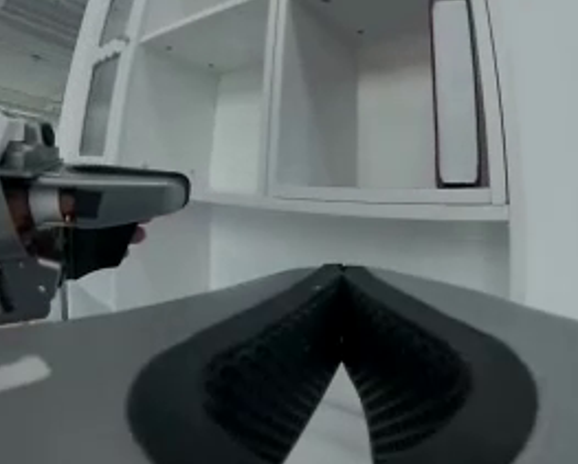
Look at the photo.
(1) What's the distance to the point at (x=161, y=203) from the camera position? In centimetres, please.
Solution: about 23.5 cm
(2) I need the actual distance from the point at (x=60, y=275) to the book seen at (x=458, y=91), not the on-screen one. In centimetres, please.
Solution: about 38.8 cm
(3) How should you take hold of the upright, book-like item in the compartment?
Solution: Grip it gently by its spine.
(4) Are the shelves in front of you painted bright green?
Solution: No, the shelves are white.
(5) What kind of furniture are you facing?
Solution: You are facing a white shelving unit with open compartments.
(6) The book seen at (x=458, y=91) or the point at (x=570, y=280), which one's closer?
Solution: the book seen at (x=458, y=91)
